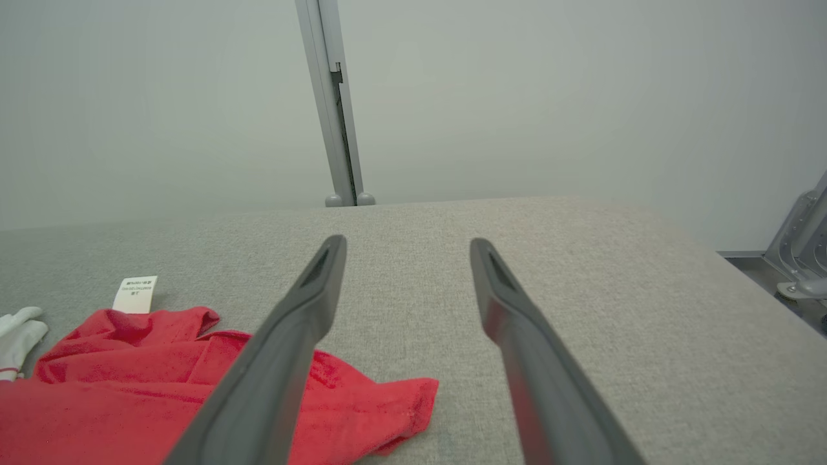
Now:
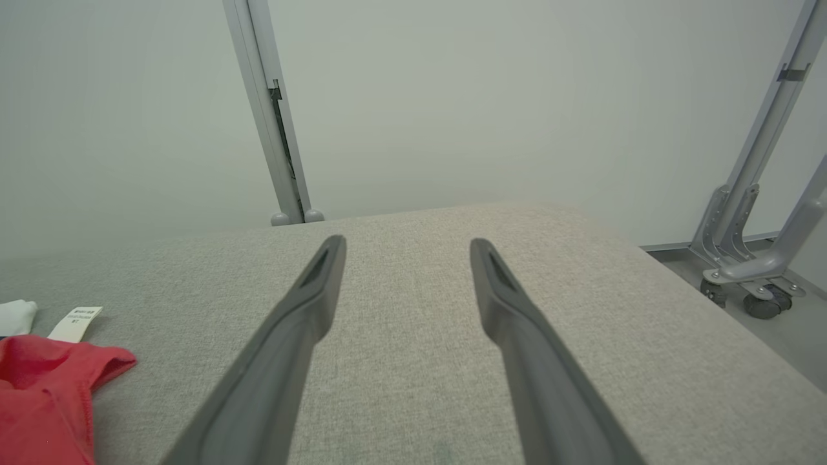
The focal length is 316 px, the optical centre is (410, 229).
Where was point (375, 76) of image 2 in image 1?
[436, 60]
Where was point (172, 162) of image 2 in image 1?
[238, 141]
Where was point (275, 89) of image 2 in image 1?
[337, 72]
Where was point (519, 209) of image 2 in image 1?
[585, 204]
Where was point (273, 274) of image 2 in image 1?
hidden
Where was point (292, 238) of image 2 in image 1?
[353, 220]
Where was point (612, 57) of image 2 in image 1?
[695, 43]
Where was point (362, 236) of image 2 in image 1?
[422, 221]
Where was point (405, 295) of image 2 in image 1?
[468, 284]
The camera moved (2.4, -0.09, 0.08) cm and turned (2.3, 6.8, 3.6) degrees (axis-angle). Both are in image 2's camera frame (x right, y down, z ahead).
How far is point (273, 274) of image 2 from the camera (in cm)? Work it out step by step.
In image 1: hidden, so can't triangulate
Depth ≈ 28.7 cm
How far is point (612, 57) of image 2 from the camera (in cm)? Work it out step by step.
In image 1: (695, 43)
Lens distortion: too large to triangulate
Depth ≈ 57.4 cm
